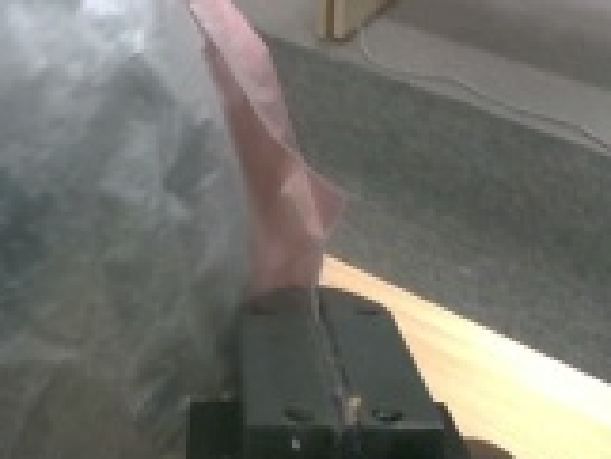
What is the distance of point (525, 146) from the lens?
156.3 centimetres

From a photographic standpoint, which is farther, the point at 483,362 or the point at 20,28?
the point at 483,362

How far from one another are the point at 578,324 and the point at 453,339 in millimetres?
909

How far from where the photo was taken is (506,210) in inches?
56.37

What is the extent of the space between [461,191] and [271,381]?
1403 mm

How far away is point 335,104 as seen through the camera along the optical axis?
5.375 feet

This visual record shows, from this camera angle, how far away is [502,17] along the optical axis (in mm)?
1906

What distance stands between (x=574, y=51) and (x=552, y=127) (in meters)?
0.283

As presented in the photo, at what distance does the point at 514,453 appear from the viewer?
361 millimetres

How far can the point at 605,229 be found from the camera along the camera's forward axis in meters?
1.404

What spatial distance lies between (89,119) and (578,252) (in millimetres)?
1355

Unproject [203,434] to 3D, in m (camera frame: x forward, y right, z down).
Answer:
(0.086, -0.011, 0.022)

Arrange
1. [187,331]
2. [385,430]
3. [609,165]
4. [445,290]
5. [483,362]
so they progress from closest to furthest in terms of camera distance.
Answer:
[385,430] → [187,331] → [483,362] → [445,290] → [609,165]

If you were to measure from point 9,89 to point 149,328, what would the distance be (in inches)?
1.22

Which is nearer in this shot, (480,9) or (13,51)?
(13,51)

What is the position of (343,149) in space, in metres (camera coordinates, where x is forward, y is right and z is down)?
(1.539, 0.065, -0.143)

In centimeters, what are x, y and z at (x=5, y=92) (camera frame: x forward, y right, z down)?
(8.1, -3.0, -1.4)

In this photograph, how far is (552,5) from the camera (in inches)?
76.69

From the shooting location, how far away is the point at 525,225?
1.402 meters

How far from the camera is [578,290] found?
130.1 cm

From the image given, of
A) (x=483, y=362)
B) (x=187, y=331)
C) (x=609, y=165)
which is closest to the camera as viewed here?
(x=187, y=331)

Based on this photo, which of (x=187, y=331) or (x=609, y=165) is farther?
(x=609, y=165)
